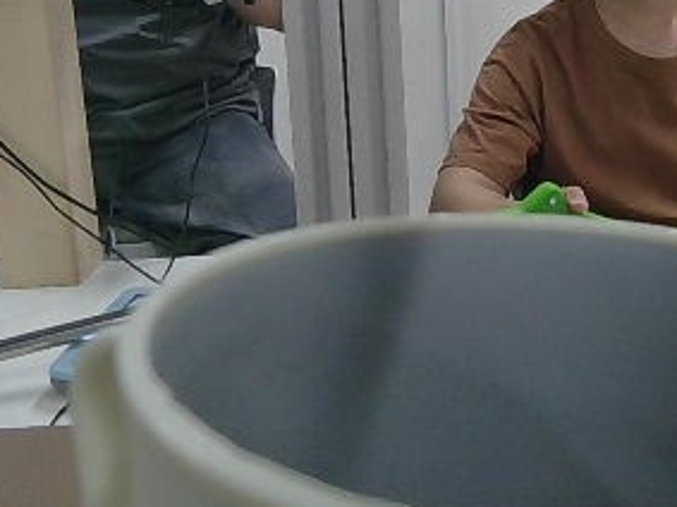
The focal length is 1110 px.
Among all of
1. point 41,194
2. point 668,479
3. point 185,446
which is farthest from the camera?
point 41,194

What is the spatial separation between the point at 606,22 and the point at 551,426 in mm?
1410

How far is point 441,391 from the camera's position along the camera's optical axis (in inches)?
6.36

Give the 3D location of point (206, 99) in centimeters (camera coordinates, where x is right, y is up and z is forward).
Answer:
(-19.5, 22.9, 164.2)

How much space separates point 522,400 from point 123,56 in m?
1.509

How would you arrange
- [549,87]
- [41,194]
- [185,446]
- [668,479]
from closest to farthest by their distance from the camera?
1. [185,446]
2. [668,479]
3. [41,194]
4. [549,87]

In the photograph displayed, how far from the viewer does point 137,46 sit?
1.601 meters

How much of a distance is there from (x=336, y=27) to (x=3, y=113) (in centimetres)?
76.9

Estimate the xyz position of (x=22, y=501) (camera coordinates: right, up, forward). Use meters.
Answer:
(-0.162, -0.127, 0.597)

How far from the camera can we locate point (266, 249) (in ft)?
0.482

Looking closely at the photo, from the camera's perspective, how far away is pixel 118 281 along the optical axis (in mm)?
1297

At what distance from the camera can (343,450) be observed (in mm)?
154

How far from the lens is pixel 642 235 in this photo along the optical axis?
149 mm

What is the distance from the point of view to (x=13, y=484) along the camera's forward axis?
0.615 meters

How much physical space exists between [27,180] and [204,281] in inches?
46.42

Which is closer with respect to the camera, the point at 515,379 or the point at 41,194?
the point at 515,379

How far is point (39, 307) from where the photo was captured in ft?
4.039

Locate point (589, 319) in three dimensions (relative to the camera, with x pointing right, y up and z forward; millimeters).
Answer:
(36, -9, 156)

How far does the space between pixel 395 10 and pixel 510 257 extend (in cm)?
43.4

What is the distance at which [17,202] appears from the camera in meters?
1.272

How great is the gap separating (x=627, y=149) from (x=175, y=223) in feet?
2.071

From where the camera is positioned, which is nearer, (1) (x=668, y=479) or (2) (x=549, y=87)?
(1) (x=668, y=479)
